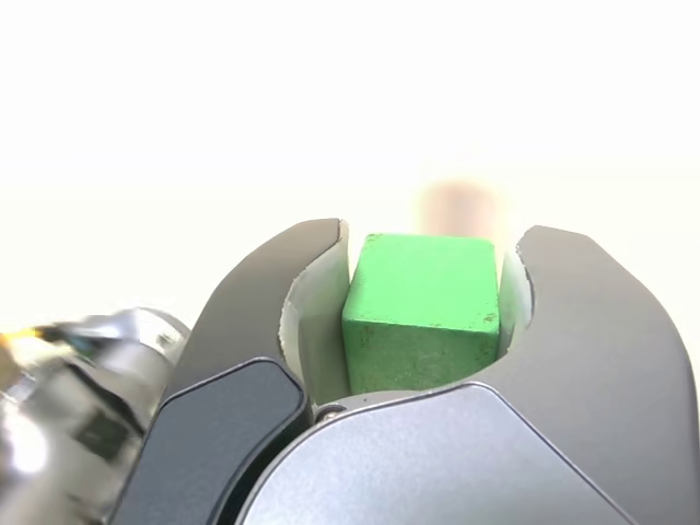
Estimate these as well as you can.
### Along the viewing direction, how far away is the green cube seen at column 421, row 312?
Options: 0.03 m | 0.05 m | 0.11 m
0.11 m

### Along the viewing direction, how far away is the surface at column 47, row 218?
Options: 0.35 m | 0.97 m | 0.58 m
0.35 m

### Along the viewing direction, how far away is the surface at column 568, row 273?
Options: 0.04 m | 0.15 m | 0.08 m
0.08 m

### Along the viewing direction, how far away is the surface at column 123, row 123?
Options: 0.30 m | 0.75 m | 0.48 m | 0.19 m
0.30 m

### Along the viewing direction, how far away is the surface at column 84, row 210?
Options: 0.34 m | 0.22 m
0.34 m

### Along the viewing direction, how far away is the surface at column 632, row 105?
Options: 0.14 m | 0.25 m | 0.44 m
0.25 m

